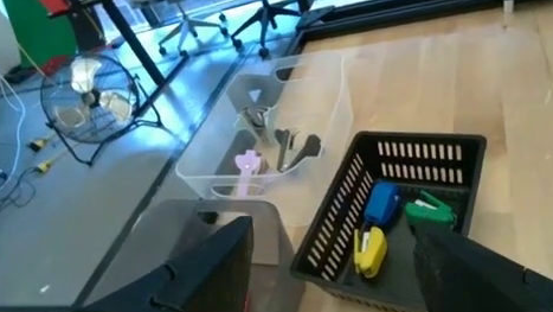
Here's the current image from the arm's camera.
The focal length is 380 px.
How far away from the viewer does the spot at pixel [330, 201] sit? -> That's 315 mm.
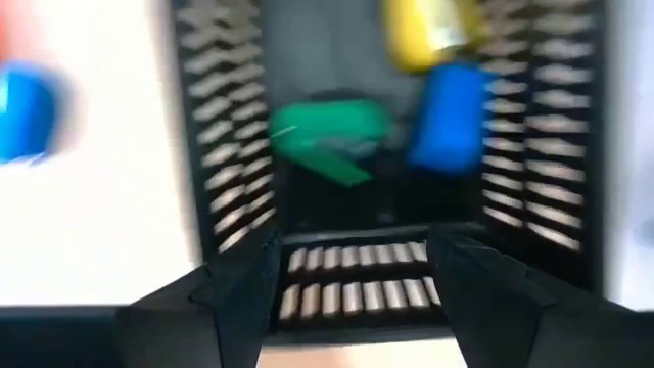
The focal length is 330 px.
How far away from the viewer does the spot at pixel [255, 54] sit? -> That's 131 mm.
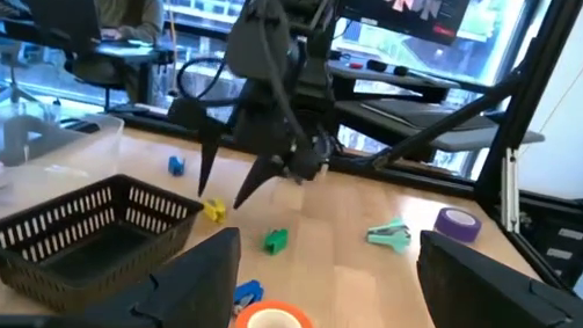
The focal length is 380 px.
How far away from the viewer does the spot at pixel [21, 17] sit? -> That's 2193 mm.
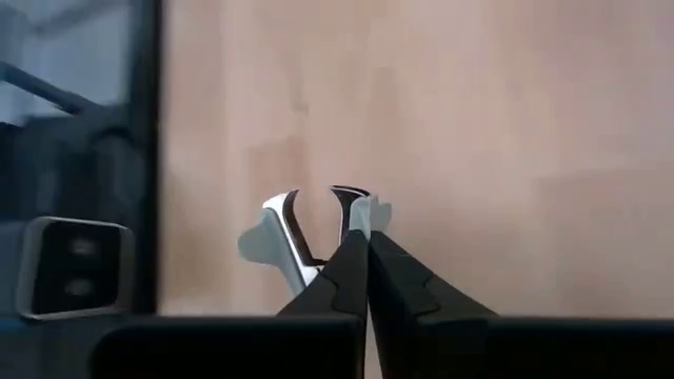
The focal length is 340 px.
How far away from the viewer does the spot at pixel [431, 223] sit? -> That's 140 mm.
